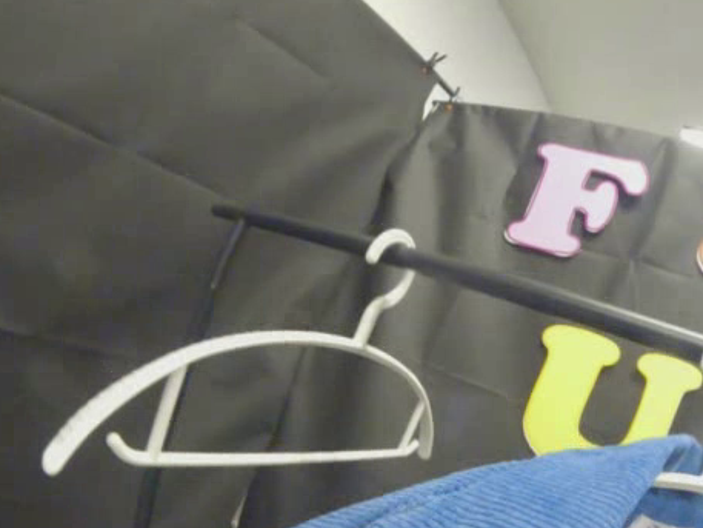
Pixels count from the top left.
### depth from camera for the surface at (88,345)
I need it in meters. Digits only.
0.847

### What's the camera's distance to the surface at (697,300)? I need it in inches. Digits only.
33.6

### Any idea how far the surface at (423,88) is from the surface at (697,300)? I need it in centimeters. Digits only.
104.0

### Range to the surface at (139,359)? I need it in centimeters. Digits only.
92.5

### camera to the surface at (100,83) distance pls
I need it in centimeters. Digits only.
81.1

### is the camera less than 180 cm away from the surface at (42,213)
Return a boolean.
True

